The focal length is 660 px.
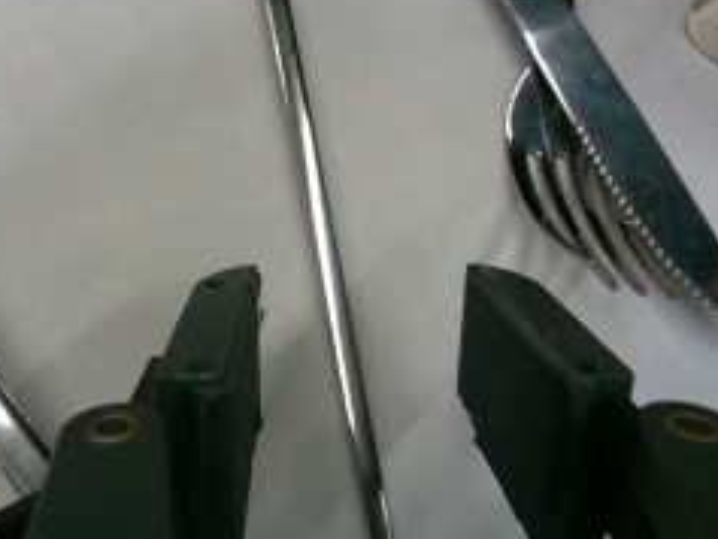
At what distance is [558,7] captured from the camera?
5.96 inches

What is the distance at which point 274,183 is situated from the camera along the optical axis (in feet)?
0.44

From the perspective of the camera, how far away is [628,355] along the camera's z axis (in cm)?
13.1

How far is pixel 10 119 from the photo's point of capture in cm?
12.9

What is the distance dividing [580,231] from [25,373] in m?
0.11

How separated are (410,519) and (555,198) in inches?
2.77

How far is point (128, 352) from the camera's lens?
0.12 meters

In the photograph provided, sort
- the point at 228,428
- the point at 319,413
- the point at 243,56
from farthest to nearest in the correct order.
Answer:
the point at 243,56 → the point at 319,413 → the point at 228,428

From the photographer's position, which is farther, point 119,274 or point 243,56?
point 243,56

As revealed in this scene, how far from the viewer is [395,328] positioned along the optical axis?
125 millimetres

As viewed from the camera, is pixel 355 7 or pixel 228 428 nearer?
pixel 228 428

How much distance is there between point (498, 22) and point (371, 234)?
0.07m

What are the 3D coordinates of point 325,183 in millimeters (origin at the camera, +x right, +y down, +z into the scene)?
(-7, -18, 135)

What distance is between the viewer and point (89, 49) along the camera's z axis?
0.14m

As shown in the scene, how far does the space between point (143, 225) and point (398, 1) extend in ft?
0.27

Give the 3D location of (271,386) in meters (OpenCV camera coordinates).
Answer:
(-0.016, 0.021, 0.117)

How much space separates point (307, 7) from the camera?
0.495 feet
